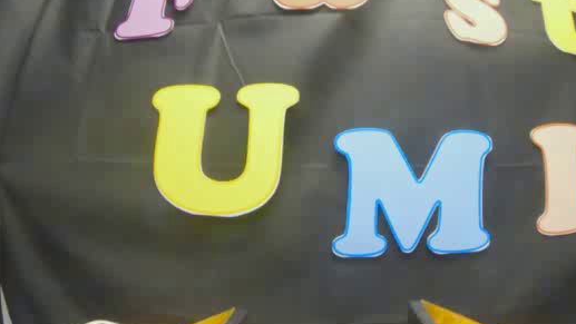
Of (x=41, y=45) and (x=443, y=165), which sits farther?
(x=41, y=45)

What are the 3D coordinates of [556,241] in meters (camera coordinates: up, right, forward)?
(-0.243, 0.684, 0.707)

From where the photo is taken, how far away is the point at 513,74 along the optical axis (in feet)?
2.565

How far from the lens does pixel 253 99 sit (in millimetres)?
816

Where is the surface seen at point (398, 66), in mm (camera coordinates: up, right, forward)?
(266, 267, 810)

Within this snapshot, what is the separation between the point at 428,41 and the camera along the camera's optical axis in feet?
2.661

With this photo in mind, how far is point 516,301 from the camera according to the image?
2.286ft

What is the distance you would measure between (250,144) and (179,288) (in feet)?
1.398

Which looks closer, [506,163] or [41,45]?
[506,163]

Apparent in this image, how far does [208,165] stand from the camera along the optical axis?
81.6cm

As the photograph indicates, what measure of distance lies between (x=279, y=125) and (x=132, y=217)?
43.6 centimetres

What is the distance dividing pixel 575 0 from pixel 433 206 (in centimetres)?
96.3

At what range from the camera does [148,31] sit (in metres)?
0.890

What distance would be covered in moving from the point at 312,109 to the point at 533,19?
751 millimetres

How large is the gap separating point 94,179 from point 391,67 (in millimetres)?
809

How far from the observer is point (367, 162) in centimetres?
77.8

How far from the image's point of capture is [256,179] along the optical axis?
78.7cm

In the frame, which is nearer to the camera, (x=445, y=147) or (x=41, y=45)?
(x=445, y=147)

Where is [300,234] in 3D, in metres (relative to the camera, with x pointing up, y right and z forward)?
(-0.182, 0.025, 0.770)

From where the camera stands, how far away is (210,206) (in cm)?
78.5

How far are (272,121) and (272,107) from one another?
3.9 cm
